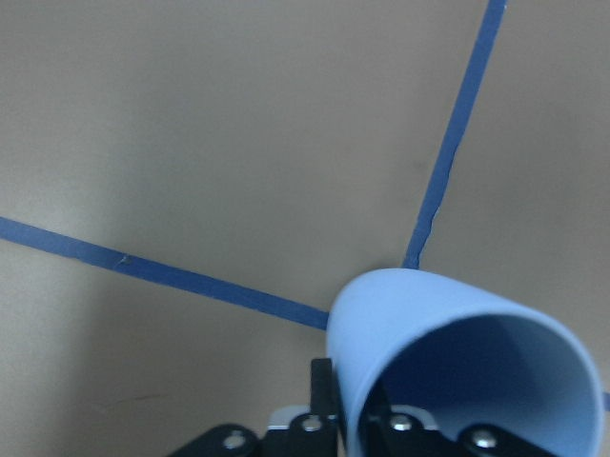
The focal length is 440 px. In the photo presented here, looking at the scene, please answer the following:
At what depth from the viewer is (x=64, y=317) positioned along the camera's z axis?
220 millimetres

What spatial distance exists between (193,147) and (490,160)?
0.159m

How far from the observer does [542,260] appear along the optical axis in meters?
0.247

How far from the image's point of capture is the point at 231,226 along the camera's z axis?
0.227m

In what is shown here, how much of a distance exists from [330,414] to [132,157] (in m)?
0.163

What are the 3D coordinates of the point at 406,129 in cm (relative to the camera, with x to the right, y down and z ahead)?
(5.2, -5.3, 23.5)

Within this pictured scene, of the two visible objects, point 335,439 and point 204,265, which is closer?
point 335,439

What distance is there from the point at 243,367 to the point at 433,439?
13.7 cm

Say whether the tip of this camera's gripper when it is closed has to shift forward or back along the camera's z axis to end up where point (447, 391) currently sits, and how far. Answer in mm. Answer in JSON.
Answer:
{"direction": "forward", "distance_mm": 32}

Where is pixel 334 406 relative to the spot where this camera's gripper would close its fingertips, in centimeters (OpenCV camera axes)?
(-0.5, -0.8, -3.5)

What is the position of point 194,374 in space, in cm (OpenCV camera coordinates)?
(-5.9, 7.6, 22.8)

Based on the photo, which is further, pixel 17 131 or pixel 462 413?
pixel 17 131

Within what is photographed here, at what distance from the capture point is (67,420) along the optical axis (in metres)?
0.222

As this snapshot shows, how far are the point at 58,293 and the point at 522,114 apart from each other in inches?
10.29

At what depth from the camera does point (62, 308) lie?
22.0 centimetres

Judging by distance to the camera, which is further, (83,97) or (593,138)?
(593,138)

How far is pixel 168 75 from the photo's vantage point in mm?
221

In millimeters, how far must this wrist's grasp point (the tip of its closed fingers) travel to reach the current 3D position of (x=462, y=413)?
57

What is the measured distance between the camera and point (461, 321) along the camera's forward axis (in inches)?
7.62

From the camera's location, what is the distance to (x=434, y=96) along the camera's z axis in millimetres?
236

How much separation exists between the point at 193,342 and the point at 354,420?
0.126 meters

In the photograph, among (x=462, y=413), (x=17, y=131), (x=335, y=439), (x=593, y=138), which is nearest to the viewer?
(x=335, y=439)

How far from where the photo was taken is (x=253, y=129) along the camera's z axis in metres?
0.227

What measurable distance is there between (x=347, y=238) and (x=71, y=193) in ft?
0.461

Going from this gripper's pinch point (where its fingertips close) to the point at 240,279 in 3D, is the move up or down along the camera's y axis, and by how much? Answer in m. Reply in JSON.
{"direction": "up", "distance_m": 0.032}

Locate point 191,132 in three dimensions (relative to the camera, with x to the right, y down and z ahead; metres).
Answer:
(-0.060, -0.048, 0.223)

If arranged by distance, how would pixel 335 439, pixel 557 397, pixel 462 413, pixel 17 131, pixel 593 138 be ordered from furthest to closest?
1. pixel 593 138
2. pixel 17 131
3. pixel 462 413
4. pixel 557 397
5. pixel 335 439
